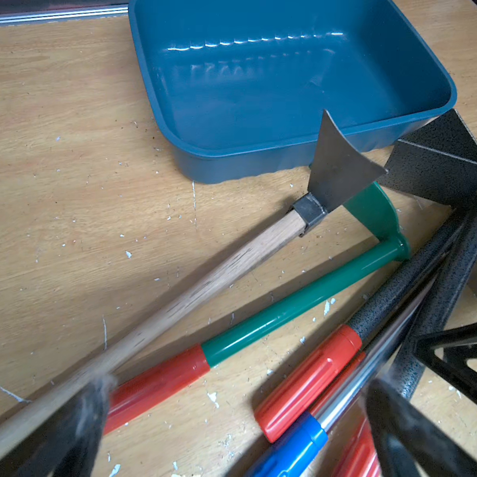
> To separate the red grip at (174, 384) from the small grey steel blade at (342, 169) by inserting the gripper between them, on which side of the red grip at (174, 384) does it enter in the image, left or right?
Right
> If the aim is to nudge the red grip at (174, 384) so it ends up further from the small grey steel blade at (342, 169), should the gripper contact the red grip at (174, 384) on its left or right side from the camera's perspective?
Right
